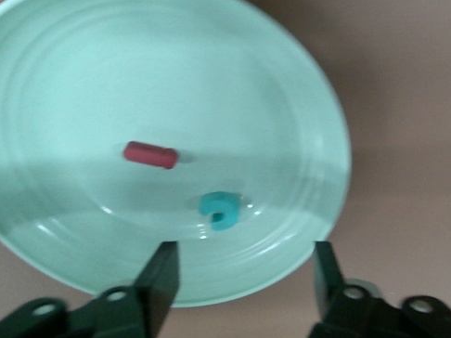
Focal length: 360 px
**How far must the jaws travel forward to reach the level of the round pale mint-green plate near (95, 61)? No need to be exact.**
Around 0.02 m.

**Gripper needs to go left or right to reach the round pale mint-green plate near (95, 61)?**
Left.

